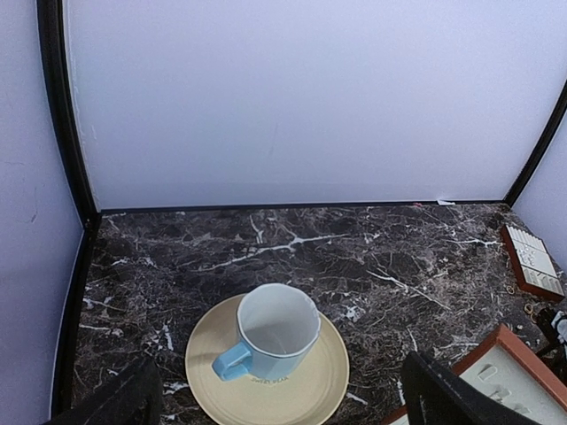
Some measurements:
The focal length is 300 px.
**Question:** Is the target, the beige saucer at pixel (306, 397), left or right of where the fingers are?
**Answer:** Right for the beige saucer.

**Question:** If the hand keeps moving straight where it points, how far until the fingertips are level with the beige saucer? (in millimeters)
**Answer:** The beige saucer is 140 mm ahead.

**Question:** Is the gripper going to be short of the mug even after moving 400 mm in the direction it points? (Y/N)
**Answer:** N

